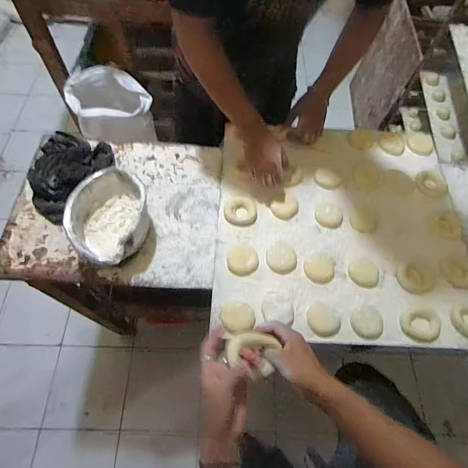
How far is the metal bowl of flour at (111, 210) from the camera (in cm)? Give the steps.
Edges: (107, 167), (107, 266)
Actual span ~ 21.2 cm
Apparent span = 266 - 167 = 99 px
Focal length ~ 320 px
Distance from the camera = focal length * actual span / apparent span = 320 * 21.2 / 99 = 68.5 cm
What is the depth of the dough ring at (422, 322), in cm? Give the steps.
Edges: (399, 324), (441, 324)
Actual span ~ 8.3 cm
Apparent span = 441 - 399 = 42 px
Distance from the camera = focal length * actual span / apparent span = 320 * 8.3 / 42 = 63.2 cm
